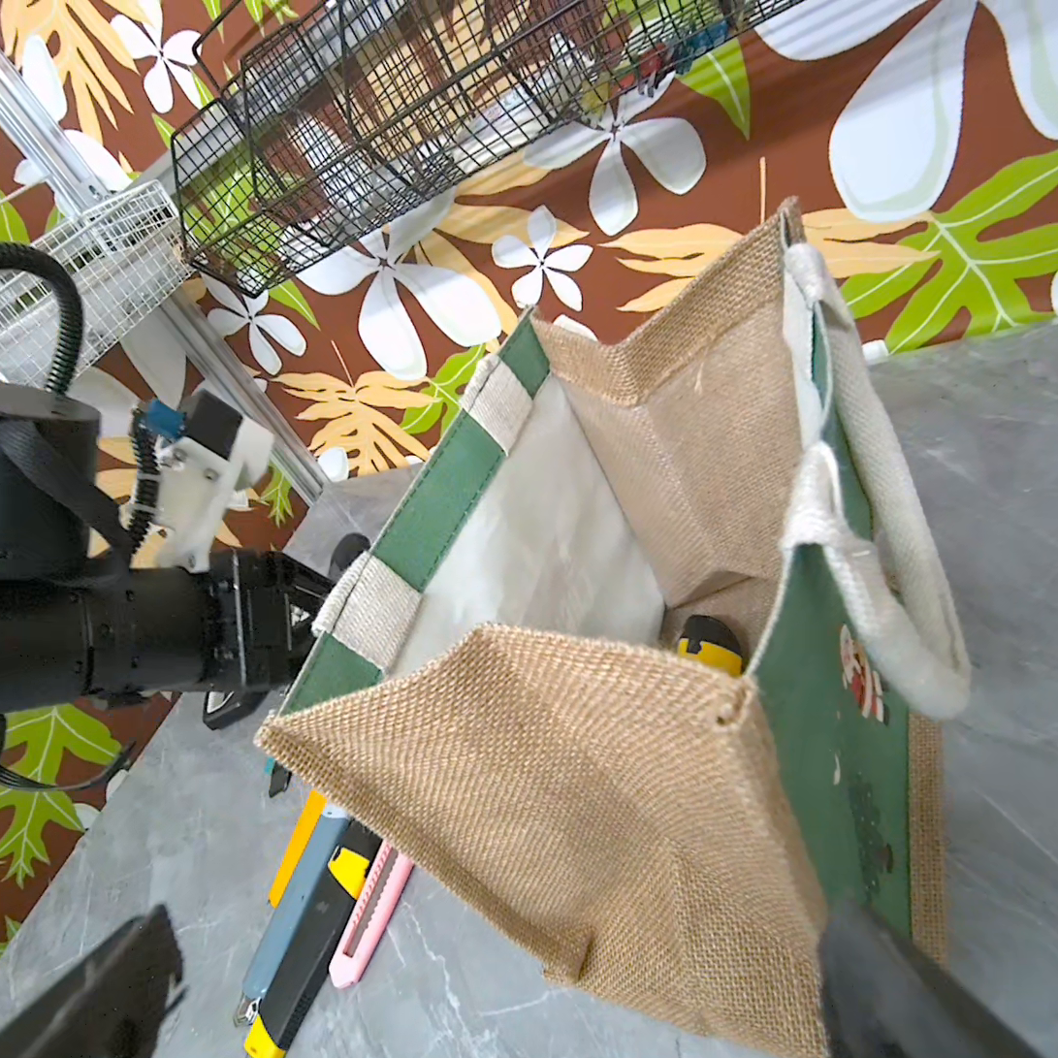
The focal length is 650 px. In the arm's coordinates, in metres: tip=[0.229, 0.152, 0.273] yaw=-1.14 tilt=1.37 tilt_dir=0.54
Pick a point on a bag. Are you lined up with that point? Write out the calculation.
Bag: pixel (533, 789)
Where the gripper would land if it went straight down: below the image
Offset right in the image ≈ -0.037 m
Offset up in the image ≈ 0.099 m
Image right, in the arm's axes = (cos(yaw), sin(yaw)) = (cos(-1.14), sin(-1.14)) = (0.418, -0.909)
Image up, in the arm's axes = (-sin(yaw), cos(yaw)) = (0.909, 0.418)
Move = offset right × image right + offset up × image up = -0.037 × (0.418, -0.909) + 0.099 × (0.909, 0.418) = (0.075, 0.075) m
New position = tip + move = (0.229, 0.152) + (0.075, 0.075) = (0.304, 0.227) m
Length of the move = √(0.075² + 0.075²) = 0.106 m
Lined up (within 0.02 m)? 0.106 ≥ 0.02, so no
